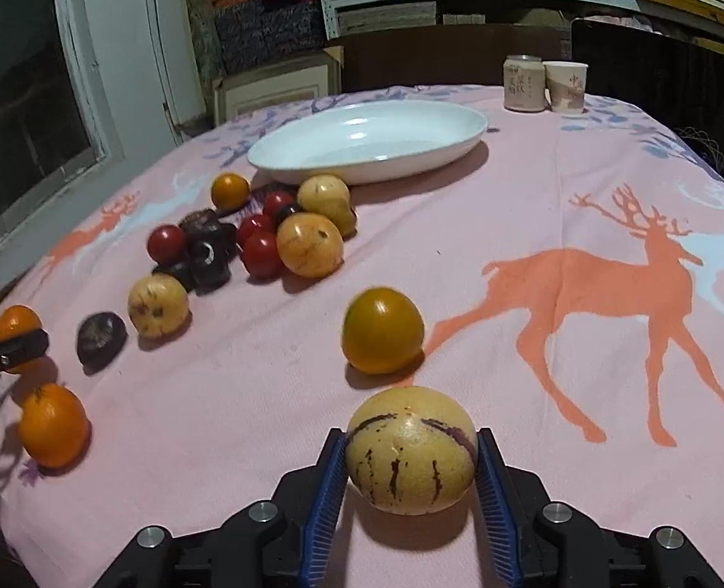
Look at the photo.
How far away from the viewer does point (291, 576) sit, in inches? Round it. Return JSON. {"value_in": 2}
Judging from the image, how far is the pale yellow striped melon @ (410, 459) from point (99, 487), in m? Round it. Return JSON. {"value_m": 0.16}
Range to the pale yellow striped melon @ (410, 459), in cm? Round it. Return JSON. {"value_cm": 10}
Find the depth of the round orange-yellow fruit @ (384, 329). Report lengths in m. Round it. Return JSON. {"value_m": 0.16}
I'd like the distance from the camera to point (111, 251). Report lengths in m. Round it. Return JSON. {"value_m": 0.35}
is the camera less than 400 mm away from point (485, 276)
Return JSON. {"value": true}
